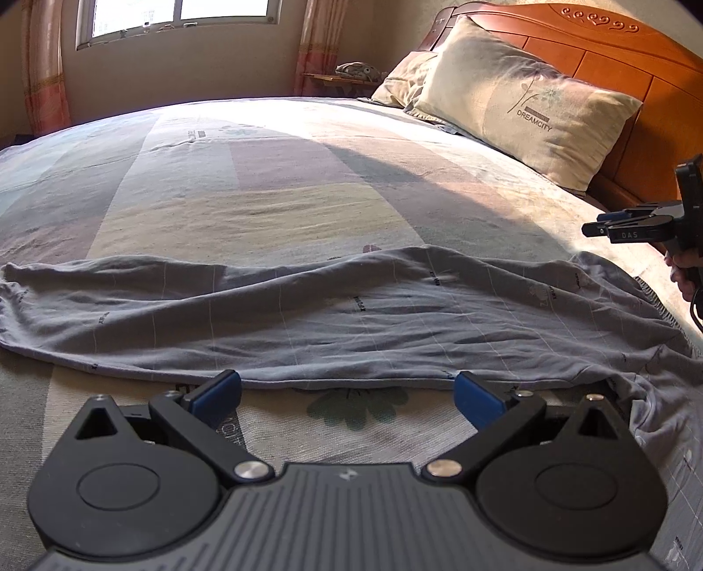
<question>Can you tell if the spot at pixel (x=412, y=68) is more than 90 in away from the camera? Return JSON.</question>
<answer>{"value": false}</answer>
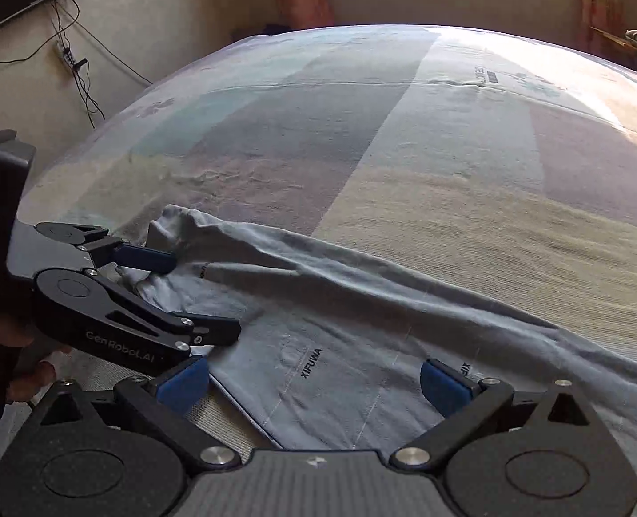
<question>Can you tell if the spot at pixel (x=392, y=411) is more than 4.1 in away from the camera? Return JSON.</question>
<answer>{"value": true}</answer>
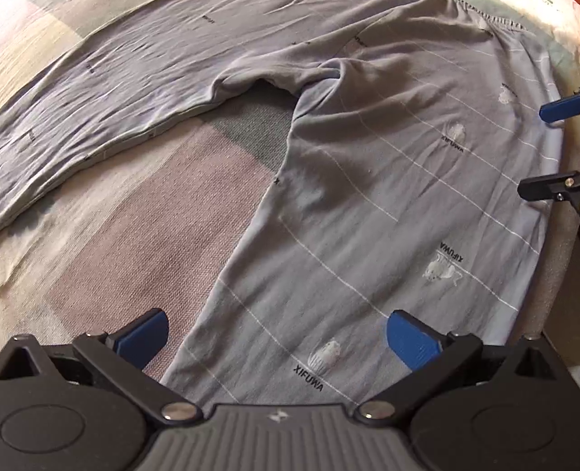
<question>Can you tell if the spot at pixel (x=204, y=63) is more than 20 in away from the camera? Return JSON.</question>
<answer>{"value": false}</answer>
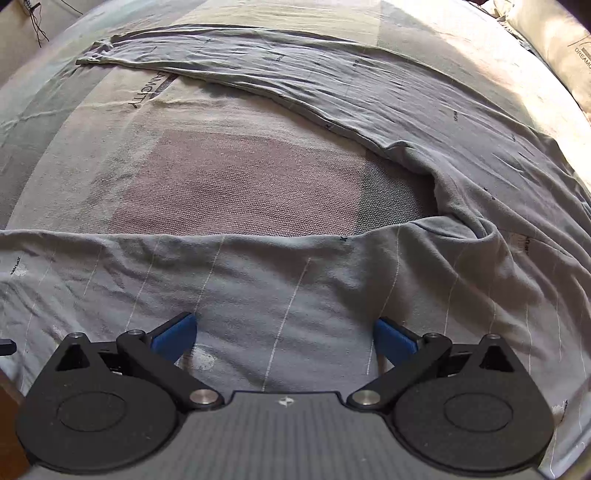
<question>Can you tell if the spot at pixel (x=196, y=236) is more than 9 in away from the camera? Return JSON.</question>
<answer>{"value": false}</answer>
